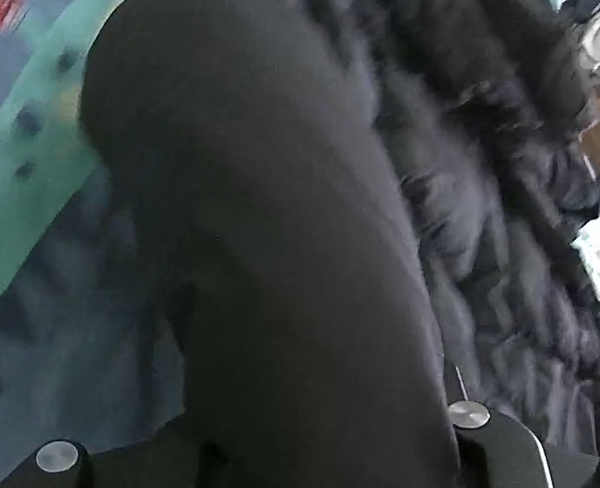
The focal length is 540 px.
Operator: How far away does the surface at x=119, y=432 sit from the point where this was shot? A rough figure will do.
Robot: 7 inches
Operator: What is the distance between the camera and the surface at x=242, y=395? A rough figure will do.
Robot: 3 inches
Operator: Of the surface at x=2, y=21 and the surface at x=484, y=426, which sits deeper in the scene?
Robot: the surface at x=2, y=21
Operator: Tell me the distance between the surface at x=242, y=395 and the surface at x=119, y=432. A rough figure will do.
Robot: 5 inches
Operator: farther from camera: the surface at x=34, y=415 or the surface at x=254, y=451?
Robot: the surface at x=34, y=415
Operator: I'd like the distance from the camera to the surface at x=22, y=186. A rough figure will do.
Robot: 7 inches
